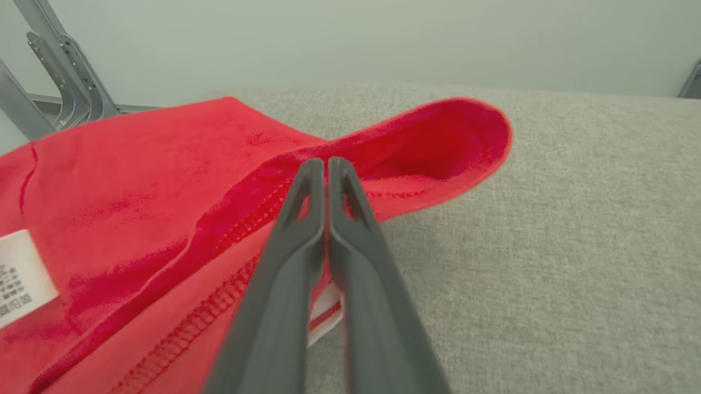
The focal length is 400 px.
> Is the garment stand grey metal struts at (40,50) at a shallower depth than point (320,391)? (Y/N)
N.
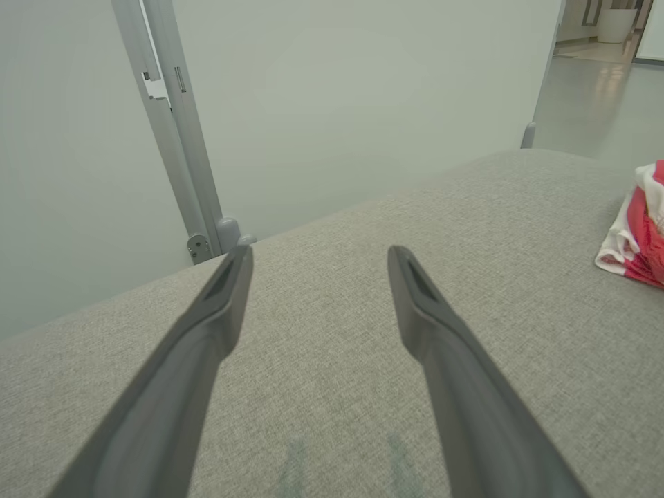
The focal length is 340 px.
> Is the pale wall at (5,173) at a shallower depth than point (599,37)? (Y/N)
Y.
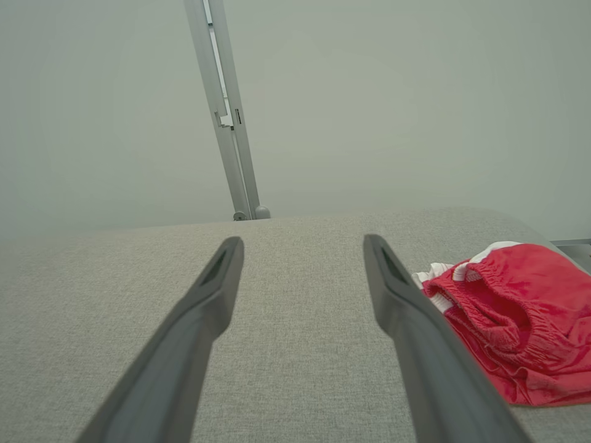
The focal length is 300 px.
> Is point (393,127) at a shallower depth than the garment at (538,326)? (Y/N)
N.
